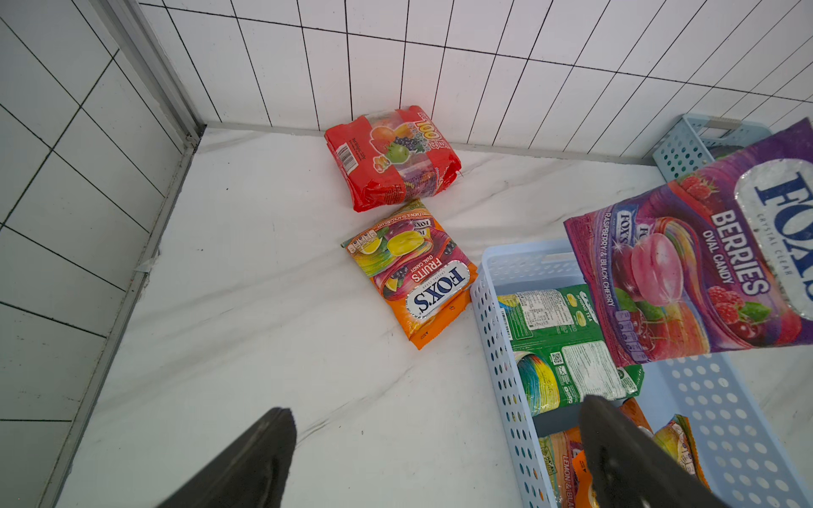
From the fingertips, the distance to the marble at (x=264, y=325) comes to 29.0 cm.
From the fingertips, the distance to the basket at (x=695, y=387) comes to 40.9 cm.
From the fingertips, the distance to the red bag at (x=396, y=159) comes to 34.7 cm.
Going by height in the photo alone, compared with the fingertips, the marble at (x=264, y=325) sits higher.
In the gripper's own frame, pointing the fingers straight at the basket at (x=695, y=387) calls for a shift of 32.2 cm to the right and 18.9 cm down.
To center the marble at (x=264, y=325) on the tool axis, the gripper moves 17.6 cm to the left and 12.6 cm down.
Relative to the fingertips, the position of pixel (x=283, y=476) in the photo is lower.
